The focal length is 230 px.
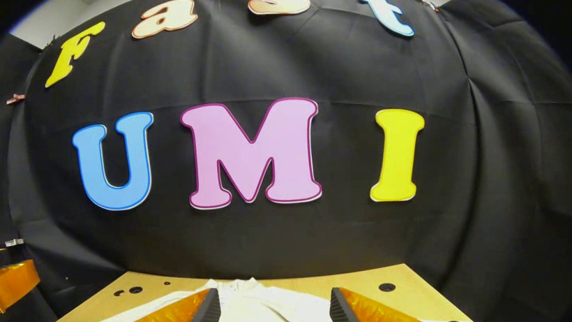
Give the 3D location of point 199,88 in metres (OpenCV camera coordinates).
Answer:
(-0.234, -0.239, 0.571)

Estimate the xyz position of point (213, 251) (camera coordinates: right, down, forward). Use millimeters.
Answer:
(-221, 307, 610)

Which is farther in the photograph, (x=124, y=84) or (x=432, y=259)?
(x=432, y=259)

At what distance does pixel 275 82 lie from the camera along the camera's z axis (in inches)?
23.44

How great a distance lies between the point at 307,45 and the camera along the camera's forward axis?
60.9 centimetres

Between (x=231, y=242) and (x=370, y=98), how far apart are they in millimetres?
640

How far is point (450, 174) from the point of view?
0.669m

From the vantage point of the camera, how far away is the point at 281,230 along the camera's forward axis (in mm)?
616

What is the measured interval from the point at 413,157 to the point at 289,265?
1.835ft

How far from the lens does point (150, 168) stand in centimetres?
55.9

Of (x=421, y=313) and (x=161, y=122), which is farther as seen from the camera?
(x=161, y=122)

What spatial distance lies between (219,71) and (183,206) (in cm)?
44.7

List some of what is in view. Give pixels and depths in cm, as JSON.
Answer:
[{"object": "sleeve", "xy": [137, 313], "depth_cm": 37.1}]

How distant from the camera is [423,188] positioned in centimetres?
65.8

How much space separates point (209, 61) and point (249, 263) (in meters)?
0.708

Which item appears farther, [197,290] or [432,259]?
[432,259]

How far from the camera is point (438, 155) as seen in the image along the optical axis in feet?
2.160

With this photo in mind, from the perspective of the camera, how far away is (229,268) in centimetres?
63.2
